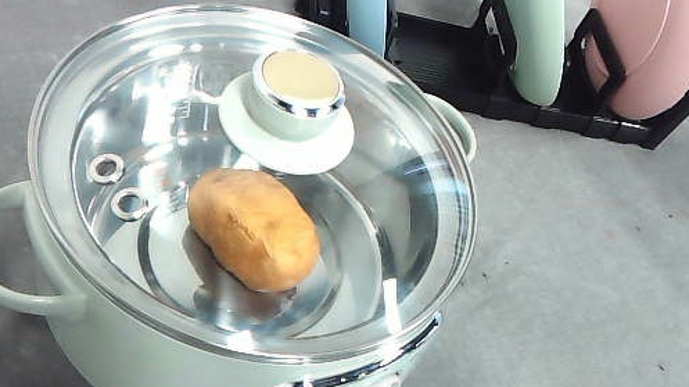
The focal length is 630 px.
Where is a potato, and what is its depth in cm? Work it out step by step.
Location: (247, 215)
Edge pixels: (204, 176), (304, 276)
Size in the image = sqrt((304 - 204)^2 + (276 - 176)^2) = 141 px
Real size ≈ 8.9 cm
Distance from the camera = focal length * real size / size in the image = 630 * 8.9 / 141 = 39.8 cm
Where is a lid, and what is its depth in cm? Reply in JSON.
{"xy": [136, 110], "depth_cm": 38.4}
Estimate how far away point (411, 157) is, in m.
0.413
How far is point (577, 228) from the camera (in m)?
0.599
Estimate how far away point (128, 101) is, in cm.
37.5
